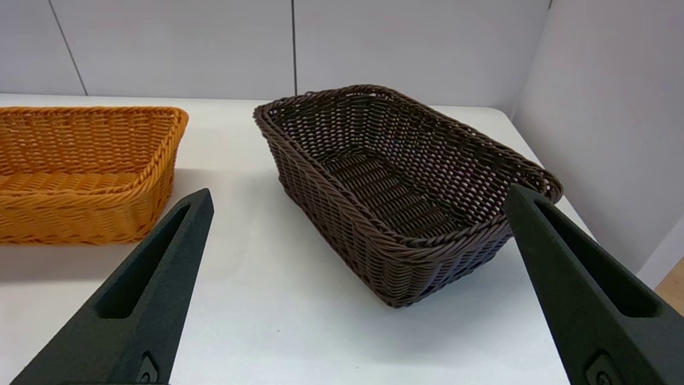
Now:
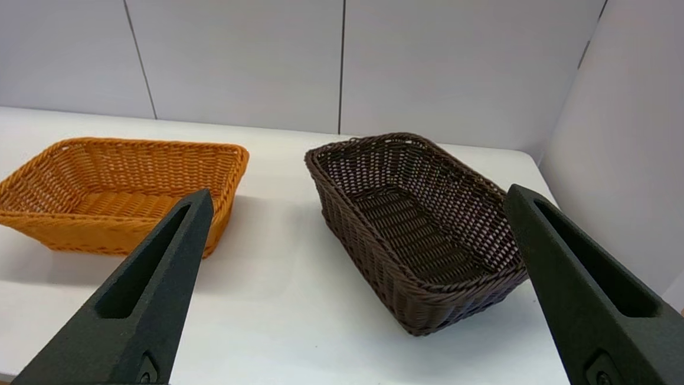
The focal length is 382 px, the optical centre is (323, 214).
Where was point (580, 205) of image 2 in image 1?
[560, 156]
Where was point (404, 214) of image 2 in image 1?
[373, 175]
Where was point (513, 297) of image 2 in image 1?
[502, 255]
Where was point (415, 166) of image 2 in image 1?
[382, 121]
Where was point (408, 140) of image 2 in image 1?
[372, 93]
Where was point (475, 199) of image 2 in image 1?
[453, 149]
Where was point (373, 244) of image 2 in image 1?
[338, 200]
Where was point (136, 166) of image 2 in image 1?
[52, 139]
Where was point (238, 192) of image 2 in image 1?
[180, 164]
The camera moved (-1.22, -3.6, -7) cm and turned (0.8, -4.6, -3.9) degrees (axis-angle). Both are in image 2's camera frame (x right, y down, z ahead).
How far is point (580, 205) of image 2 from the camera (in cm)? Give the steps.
Match in image 1: (560, 156)
Lens distortion: small
Without the rotation = (560, 156) rotated by (-0.8, 4.6, 3.9) degrees = (608, 177)
Disparity in x = 608 - 580 = 28 px
Pixels from centre = 608 - 323 = 285 px
Depth = (focal length * move right - pixels from centre * move ahead) / disparity = (382 * (-1.22) - 285 * (-7)) / 28 = (-466.04 - (-1995)) / 28 = 1528.96 / 28 = 54.6 cm
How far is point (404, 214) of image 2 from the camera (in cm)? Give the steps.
Match in image 1: (373, 175)
Lens distortion: small
Without the rotation = (373, 175) rotated by (-0.8, 4.6, 3.9) degrees = (407, 184)
Disparity in y = 184 - 214 = -30 px
Pixels from centre = 184 - 214 = -30 px
Depth = (focal length * move down - pixels from centre * move ahead) / disparity = (382 * (-3.6) - (-30) * (-7)) / (-30) = (-1375.2 - 210) / (-30) = -1585.2 / (-30) = 52.8 cm
